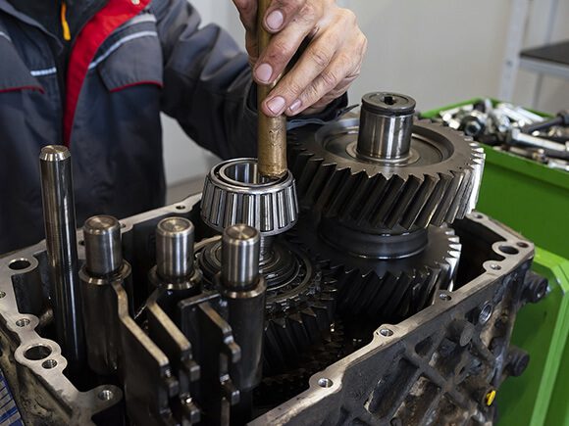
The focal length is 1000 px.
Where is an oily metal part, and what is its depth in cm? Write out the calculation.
Location: (386, 181)
Edge pixels: (291, 169), (480, 181)
Apparent span = √((480 - 291)² + (181 - 169)²) = 189 px
Physical span ≈ 20.0 cm
Distance = focal length · physical span / apparent span = 1000 · 20.0 / 189 = 105.8 cm
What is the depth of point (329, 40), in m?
1.14
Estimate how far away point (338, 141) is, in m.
1.19
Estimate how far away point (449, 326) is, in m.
1.00
